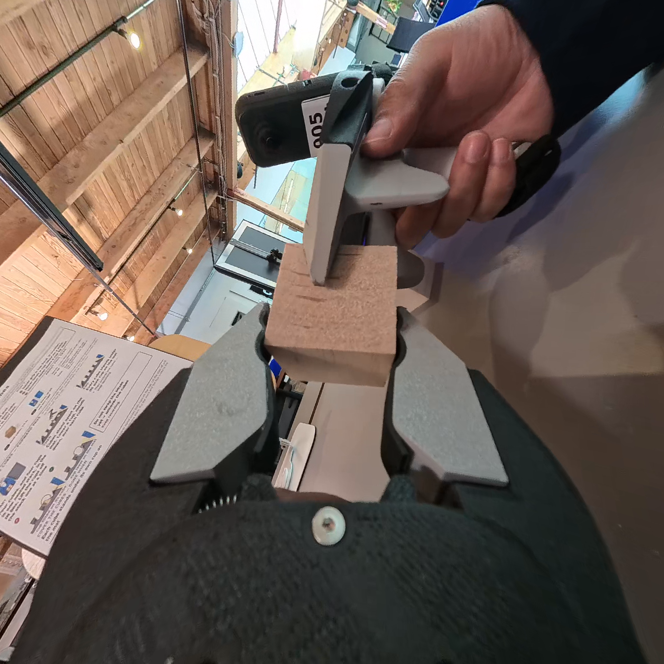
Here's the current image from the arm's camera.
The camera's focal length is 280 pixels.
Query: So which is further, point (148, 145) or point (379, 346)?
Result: That's point (148, 145).
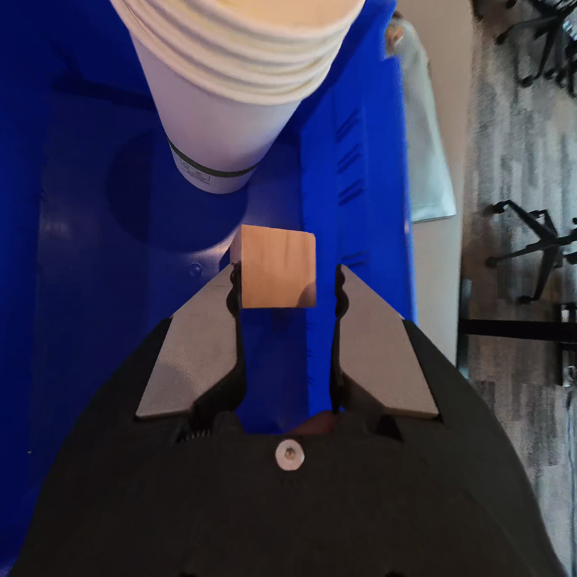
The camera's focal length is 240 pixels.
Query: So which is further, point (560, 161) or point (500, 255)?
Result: That's point (560, 161).
